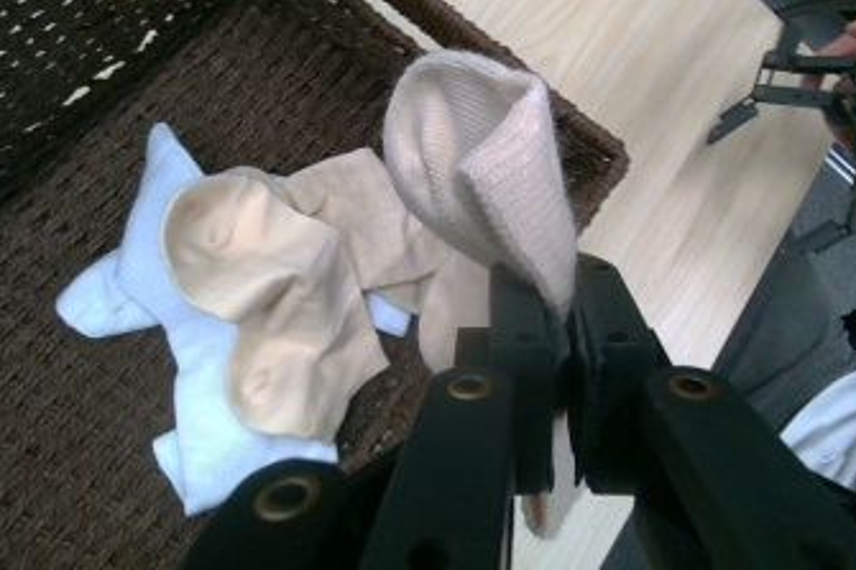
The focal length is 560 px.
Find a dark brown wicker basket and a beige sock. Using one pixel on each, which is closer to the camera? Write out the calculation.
Dark brown wicker basket: pixel (264, 67), depth ≈ 34.8 cm
Beige sock: pixel (259, 267), depth ≈ 28.3 cm
Depths: 28.3 < 34.8
Answer: beige sock
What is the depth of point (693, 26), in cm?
46.1
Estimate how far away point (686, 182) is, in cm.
43.6
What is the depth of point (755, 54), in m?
0.48
